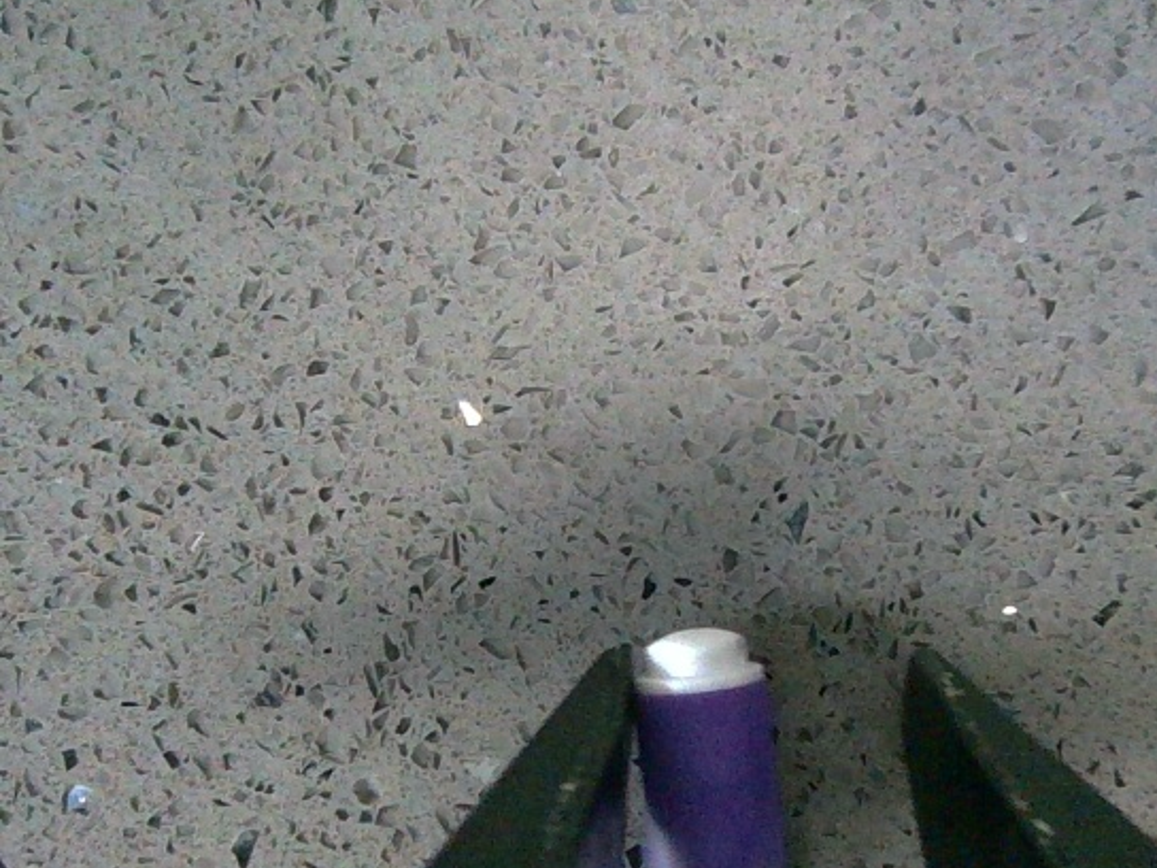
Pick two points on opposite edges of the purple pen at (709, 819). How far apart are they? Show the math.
Real size ≈ 1.5 cm
Edge pixels: (648, 826), (782, 812)
Apparent size = √((782 - 648)² + (826 - 812)²) = 135 px
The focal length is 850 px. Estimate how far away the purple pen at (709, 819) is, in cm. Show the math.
Distance from the camera = focal length × real size / apparent size = 850 × 1.5 / 135 = 9.4 cm
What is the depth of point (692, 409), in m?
0.11
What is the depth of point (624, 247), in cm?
11.3
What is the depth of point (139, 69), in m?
0.12
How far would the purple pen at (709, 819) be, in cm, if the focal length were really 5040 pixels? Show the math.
Distance from the camera = focal length × real size / apparent size = 5040 × 1.5 / 135 = 56.0 cm
